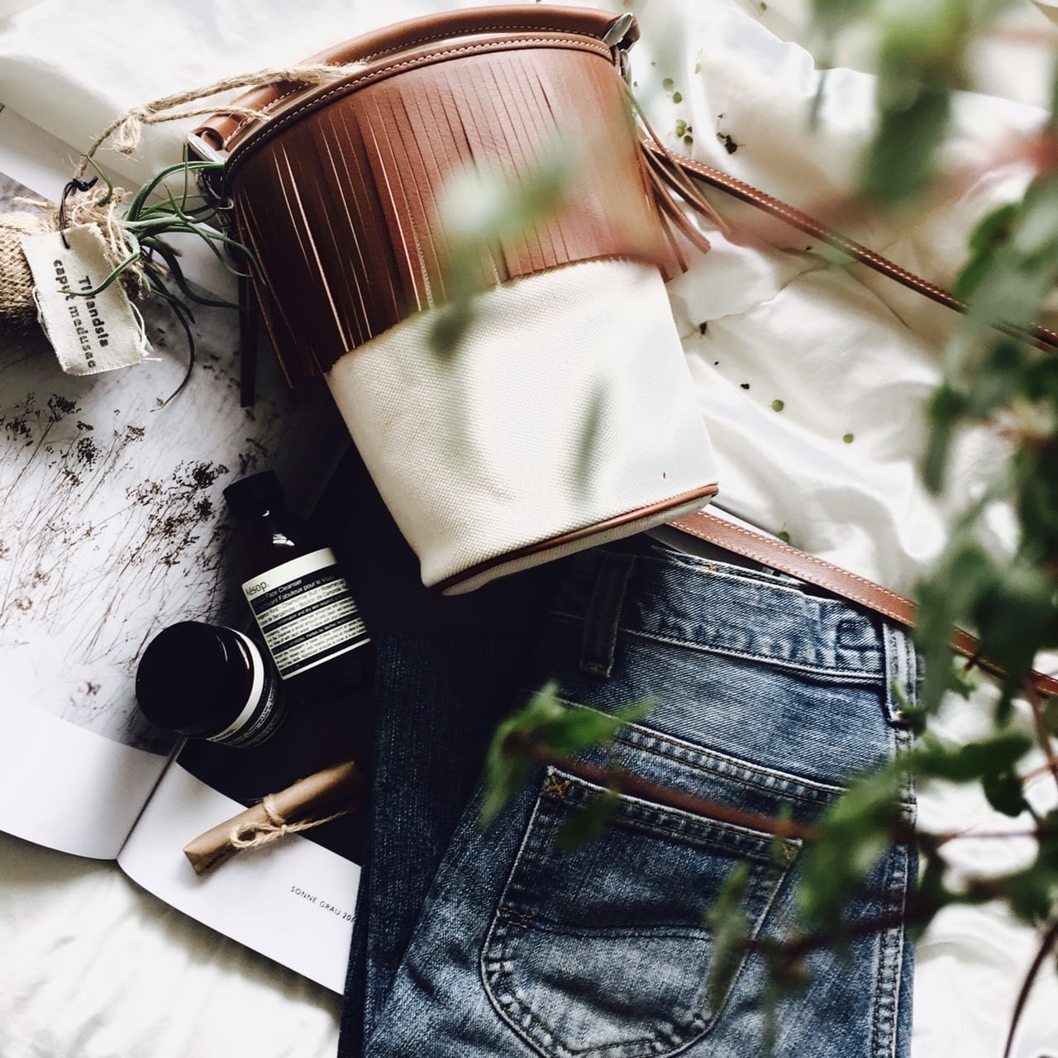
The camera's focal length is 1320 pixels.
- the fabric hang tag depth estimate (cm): 69.8
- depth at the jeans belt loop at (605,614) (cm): 71.6
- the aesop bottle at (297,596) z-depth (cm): 73.8
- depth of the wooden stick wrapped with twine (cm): 75.7
